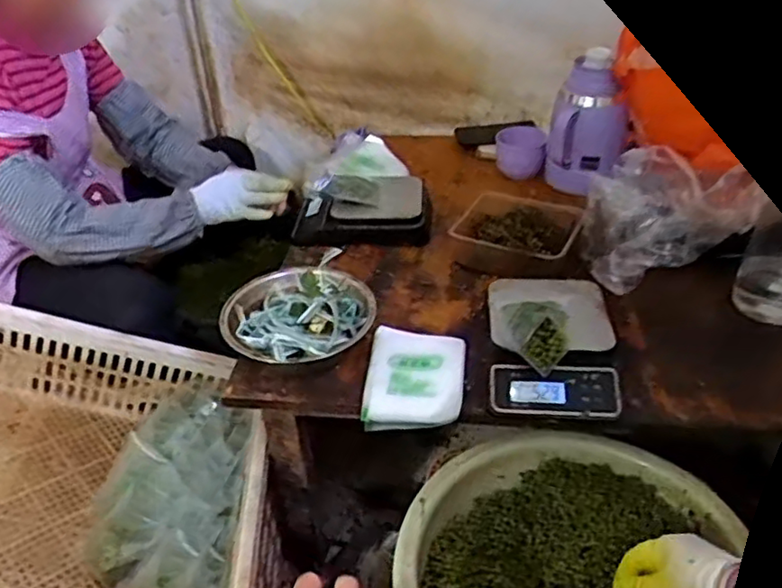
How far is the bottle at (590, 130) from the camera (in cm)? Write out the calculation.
Edge pixels: (602, 47), (578, 195)
Actual size: about 25.6 cm
Apparent size = sqrt((602 - 578)^2 + (195 - 47)^2) = 150 px
Focal length: about 670 px
Depth = focal length * actual size / apparent size = 670 * 25.6 / 150 = 114.3 cm
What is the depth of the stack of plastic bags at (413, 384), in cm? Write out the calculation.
Edge pixels: (383, 325), (382, 430)
Actual size: about 12.8 cm
Apparent size = sqrt((383 - 382)^2 + (430 - 325)^2) = 105 px
Depth = focal length * actual size / apparent size = 670 * 12.8 / 105 = 81.7 cm
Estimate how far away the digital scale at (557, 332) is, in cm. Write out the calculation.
Edge pixels: (554, 279), (554, 417)
Actual size: about 16.8 cm
Apparent size = 417 - 279 = 138 px
Depth = focal length * actual size / apparent size = 670 * 16.8 / 138 = 81.6 cm
